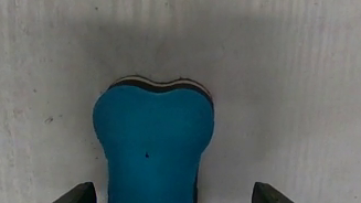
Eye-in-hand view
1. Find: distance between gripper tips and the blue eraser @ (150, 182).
0.4 in
